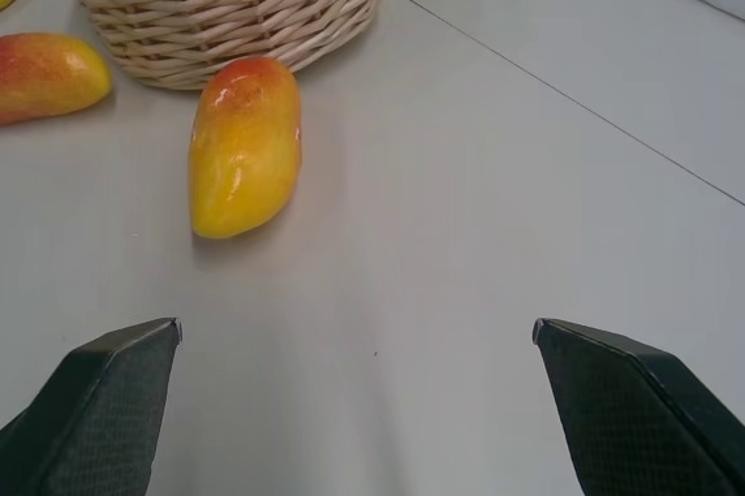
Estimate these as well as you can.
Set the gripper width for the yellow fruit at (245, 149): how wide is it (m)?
0.052 m
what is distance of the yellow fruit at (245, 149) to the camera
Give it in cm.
23.3 cm
